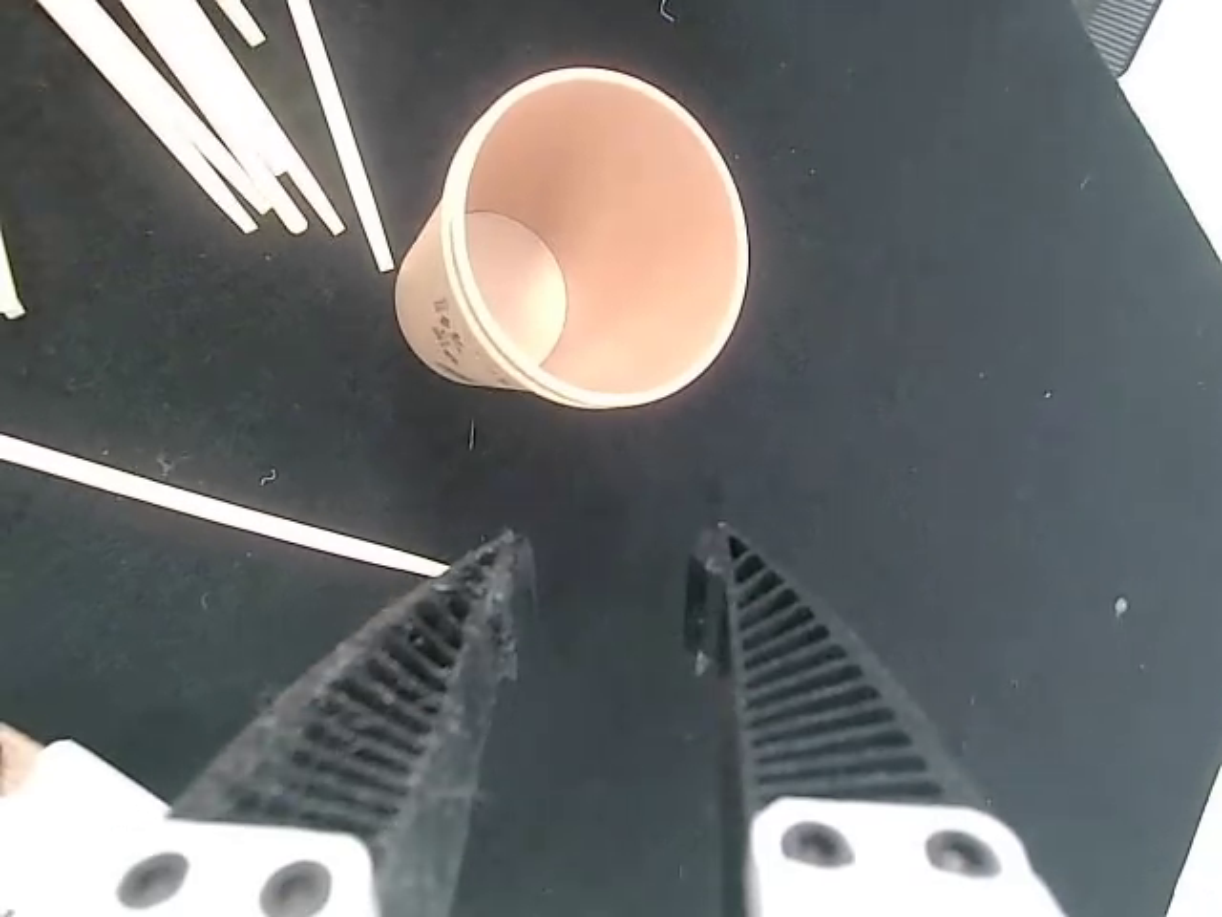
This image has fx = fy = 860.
Operator: Test: the single paper cup width greater than 4.2 cm? (yes/no)
Robot: yes
